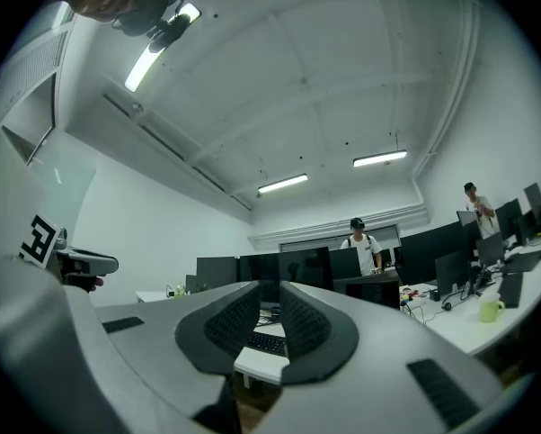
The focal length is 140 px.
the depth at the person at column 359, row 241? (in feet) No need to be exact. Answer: 5
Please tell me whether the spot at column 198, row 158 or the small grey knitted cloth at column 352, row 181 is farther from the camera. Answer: Not in frame.
